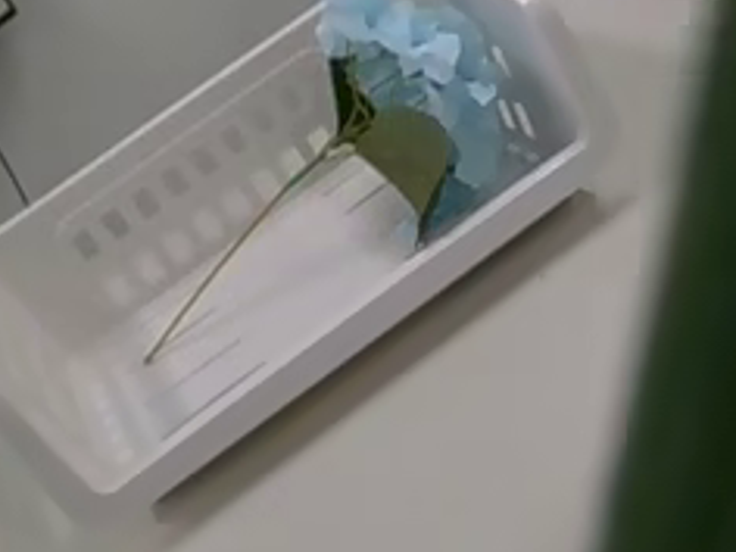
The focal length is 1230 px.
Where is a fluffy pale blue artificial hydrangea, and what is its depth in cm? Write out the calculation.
Pixel: (444, 63)
Edges: (379, 104), (484, 42)
Apparent span = √((484 - 379)² + (104 - 42)²) = 122 px
True span ≈ 7.3 cm
Distance = focal length × true span / apparent span = 1230 × 7.3 / 122 = 73.6 cm
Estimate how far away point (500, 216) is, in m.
0.661
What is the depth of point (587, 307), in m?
0.617
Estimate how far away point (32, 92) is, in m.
2.222
